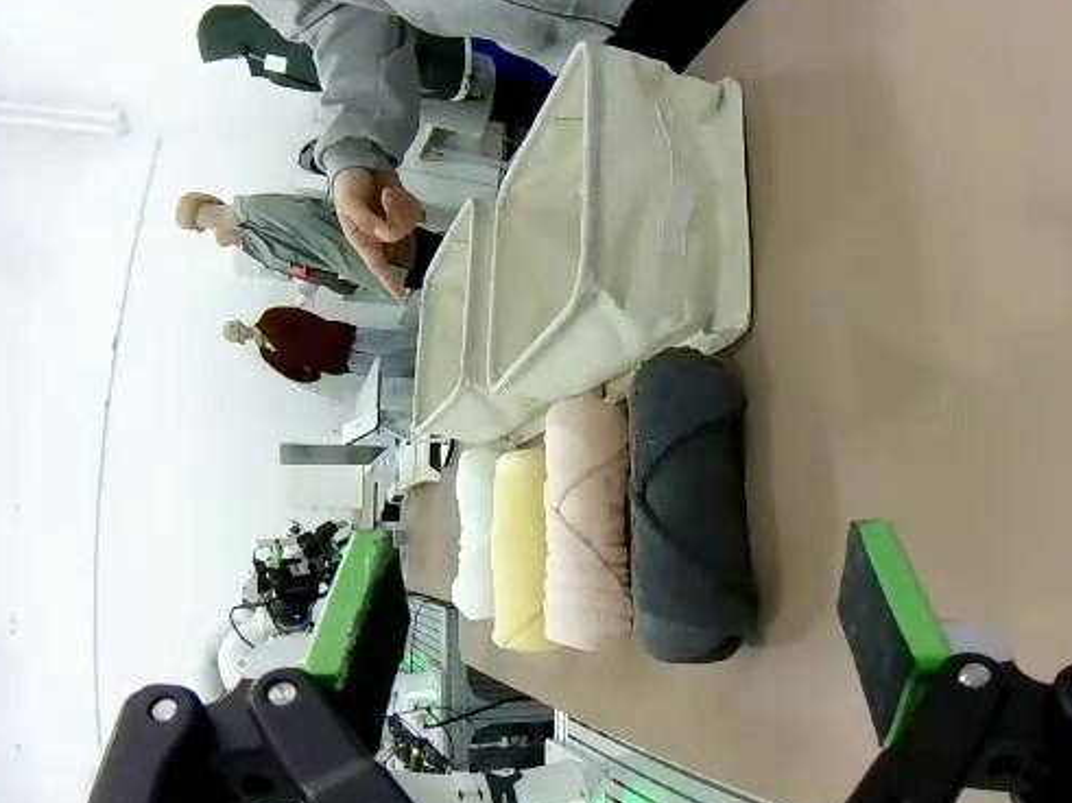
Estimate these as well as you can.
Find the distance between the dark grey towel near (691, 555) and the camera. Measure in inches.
Depth: 19.2 inches.
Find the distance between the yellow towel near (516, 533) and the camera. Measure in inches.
Depth: 31.1 inches.
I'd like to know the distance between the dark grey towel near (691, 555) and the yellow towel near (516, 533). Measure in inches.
Estimated: 13.7 inches.
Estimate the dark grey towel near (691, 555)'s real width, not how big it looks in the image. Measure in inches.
roughly 2.9 inches
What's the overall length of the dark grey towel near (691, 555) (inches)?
I'd put the dark grey towel near (691, 555) at 8.2 inches.
